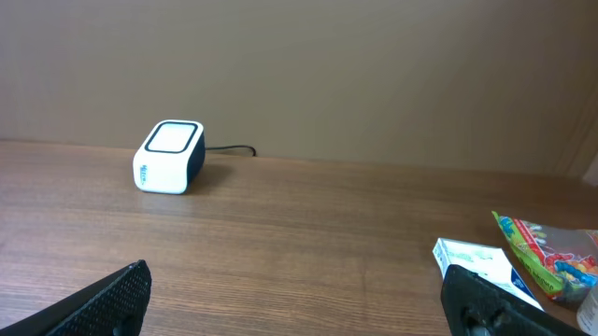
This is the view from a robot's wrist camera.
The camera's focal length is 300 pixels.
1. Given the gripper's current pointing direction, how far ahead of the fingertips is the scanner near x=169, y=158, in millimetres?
About 366 millimeters, forward only.
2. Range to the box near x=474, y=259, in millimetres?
Approximately 355 millimeters.
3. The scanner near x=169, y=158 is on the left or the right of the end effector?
Left, I think.
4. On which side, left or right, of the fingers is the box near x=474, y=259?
Right, no doubt.
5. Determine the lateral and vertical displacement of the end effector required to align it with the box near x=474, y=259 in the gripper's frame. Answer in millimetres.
The gripper should go 208 millimeters right and 176 millimeters down.
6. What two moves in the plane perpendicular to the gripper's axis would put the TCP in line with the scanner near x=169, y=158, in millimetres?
You'd move 202 millimeters left and 114 millimeters down.
